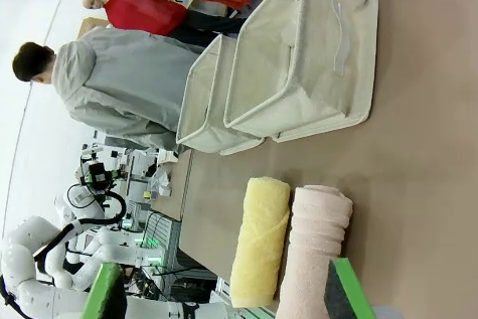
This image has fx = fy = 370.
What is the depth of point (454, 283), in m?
0.307
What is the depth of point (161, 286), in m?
2.110
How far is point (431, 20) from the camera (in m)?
0.385
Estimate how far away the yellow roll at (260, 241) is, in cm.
62.1
